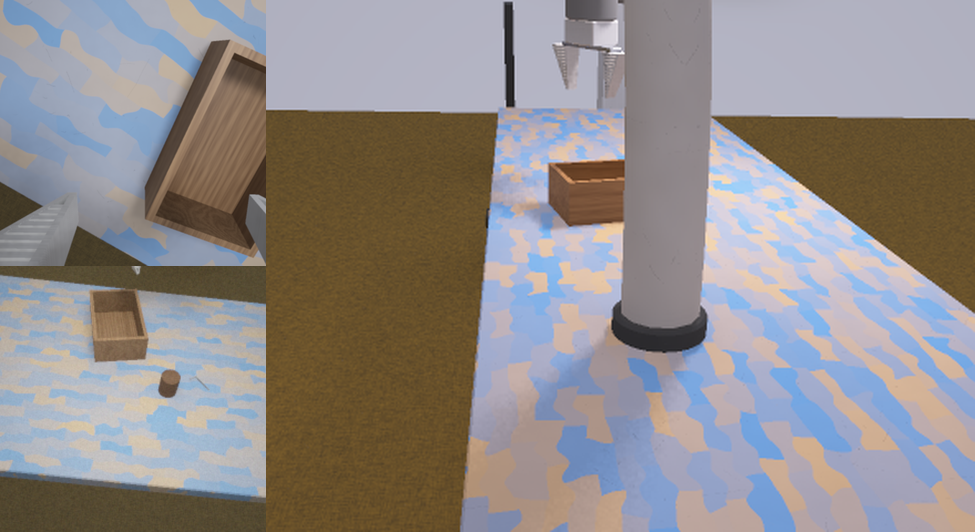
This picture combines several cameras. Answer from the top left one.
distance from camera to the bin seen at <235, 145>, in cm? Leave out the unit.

28.0

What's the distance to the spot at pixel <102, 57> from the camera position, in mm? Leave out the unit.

264

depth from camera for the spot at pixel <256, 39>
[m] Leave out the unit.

0.253

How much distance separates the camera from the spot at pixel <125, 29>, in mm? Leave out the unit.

256

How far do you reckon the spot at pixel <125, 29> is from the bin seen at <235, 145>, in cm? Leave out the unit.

15.4

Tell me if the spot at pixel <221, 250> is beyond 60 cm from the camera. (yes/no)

No

